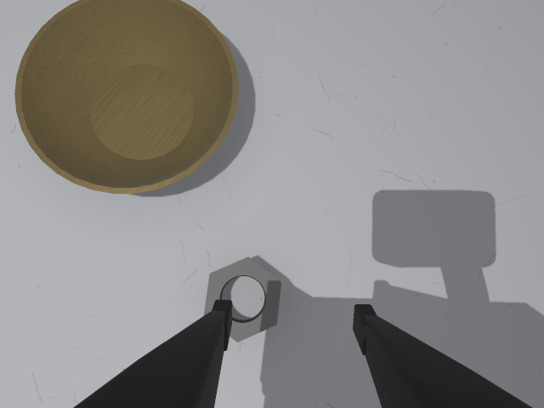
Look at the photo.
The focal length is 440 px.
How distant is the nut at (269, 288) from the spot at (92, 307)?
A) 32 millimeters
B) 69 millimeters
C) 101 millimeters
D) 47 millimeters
C
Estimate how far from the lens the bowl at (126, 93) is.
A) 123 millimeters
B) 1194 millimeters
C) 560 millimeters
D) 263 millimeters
D
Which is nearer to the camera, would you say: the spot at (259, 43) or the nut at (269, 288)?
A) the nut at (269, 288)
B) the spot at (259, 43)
A
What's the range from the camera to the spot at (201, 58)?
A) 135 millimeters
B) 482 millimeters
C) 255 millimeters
C
